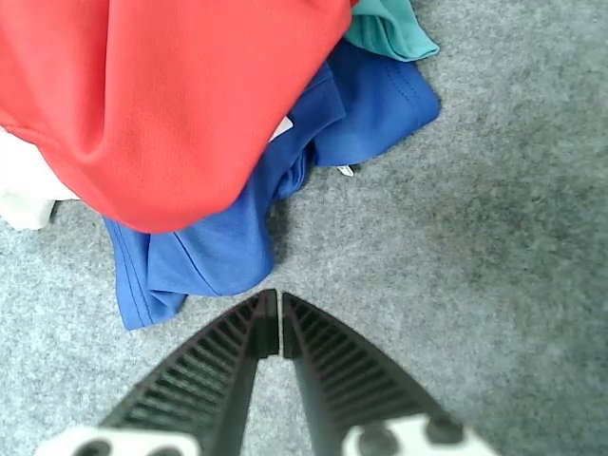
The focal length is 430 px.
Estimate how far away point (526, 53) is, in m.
0.232
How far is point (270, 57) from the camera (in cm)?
13.3
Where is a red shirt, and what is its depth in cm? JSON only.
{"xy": [162, 95], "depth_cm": 13.0}
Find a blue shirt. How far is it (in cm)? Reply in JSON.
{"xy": [229, 229], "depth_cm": 22.6}
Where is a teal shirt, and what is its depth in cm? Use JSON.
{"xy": [389, 28], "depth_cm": 21.1}
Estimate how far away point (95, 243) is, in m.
0.277
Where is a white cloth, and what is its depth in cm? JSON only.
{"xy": [24, 195], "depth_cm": 26.2}
